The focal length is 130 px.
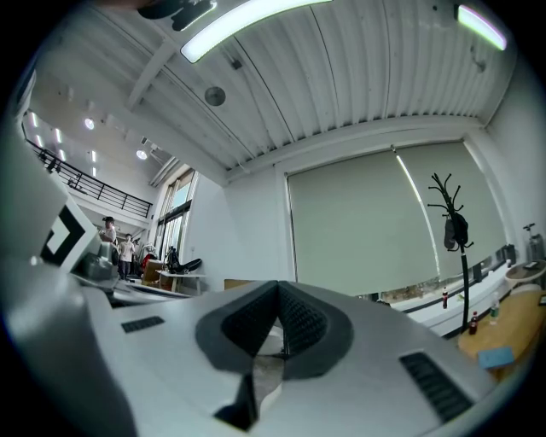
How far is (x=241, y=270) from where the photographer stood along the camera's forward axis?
5.503 ft

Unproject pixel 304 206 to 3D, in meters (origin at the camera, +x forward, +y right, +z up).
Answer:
(1.775, 0.365, 0.159)

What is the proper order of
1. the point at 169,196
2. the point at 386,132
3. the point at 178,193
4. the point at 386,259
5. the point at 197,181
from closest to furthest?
the point at 386,259, the point at 386,132, the point at 197,181, the point at 178,193, the point at 169,196

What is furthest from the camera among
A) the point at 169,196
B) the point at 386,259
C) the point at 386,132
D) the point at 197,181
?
the point at 169,196

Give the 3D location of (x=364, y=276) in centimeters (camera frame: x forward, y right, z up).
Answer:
(120.2, 95.7, -63.8)

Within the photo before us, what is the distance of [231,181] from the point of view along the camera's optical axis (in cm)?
234.0

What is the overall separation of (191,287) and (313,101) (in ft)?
11.538

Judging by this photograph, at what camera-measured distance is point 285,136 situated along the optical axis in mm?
1770

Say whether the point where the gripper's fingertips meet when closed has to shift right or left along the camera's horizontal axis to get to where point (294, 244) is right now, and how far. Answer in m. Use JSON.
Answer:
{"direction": "right", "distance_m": 0.229}

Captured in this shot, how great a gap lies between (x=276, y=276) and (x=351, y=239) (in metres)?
0.983

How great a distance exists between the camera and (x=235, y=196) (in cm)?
217.4

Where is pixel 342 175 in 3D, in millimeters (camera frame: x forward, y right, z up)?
(1646, 900, 600)

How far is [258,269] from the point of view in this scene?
157.8 cm

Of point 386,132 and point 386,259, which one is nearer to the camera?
point 386,259

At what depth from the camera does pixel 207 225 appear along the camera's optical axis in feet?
7.527

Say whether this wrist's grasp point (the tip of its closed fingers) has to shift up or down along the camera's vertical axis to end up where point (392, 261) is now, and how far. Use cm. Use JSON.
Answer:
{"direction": "down", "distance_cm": 42.3}

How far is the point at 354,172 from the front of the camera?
62.21 inches

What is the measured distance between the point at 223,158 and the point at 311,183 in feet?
5.231

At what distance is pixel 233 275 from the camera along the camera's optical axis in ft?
5.589

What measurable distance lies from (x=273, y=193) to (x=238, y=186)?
0.771m

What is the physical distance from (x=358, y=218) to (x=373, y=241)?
1.019 ft

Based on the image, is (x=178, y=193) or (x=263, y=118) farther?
(x=178, y=193)

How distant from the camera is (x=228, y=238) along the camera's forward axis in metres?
1.956

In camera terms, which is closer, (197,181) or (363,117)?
(363,117)

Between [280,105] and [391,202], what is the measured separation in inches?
71.41

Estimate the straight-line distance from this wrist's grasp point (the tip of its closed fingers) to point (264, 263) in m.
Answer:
1.565

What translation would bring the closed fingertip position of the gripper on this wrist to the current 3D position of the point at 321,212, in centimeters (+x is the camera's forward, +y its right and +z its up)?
(153.7, 57.4, 12.4)
